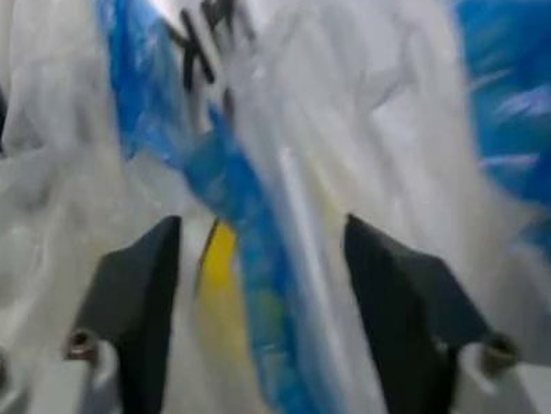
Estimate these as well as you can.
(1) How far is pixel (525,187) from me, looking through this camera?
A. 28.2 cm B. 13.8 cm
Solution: B
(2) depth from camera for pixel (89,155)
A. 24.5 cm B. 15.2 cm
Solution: A
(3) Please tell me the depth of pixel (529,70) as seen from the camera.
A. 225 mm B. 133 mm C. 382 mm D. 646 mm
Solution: B
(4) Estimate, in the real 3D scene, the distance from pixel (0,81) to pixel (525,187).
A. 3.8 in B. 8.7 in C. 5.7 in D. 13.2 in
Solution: B
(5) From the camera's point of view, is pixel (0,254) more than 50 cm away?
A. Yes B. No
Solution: B
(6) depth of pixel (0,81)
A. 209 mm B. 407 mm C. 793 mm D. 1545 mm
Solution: A
